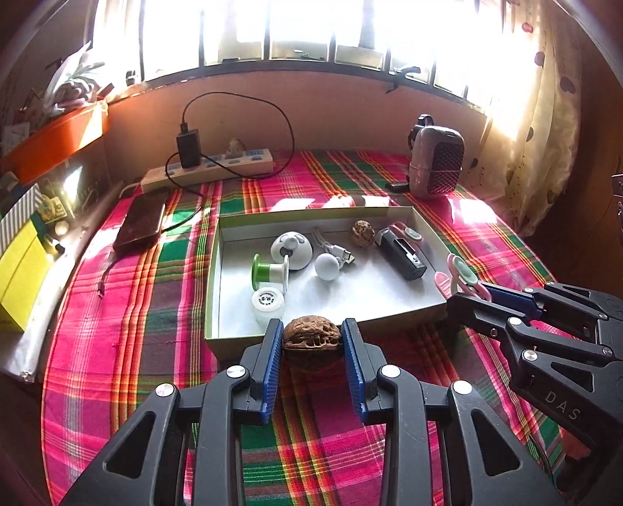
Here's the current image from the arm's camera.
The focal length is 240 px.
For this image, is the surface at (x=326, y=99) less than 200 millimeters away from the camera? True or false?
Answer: False
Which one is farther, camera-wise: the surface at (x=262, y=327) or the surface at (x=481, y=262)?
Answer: surface at (x=481, y=262)
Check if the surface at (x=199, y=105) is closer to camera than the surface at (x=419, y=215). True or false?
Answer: False
